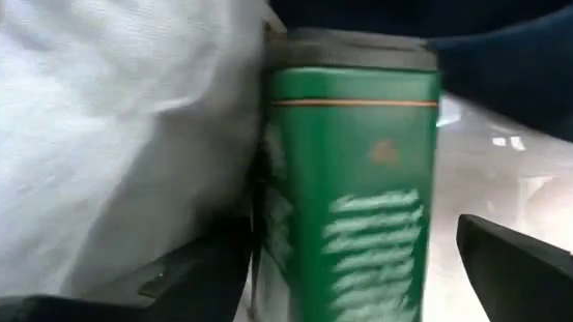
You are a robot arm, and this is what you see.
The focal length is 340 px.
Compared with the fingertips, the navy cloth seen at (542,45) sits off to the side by 5 centimeters right.
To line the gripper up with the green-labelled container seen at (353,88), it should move 0 centimeters left and 5 centimeters up.
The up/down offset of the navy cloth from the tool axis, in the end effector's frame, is 6 centimeters up.
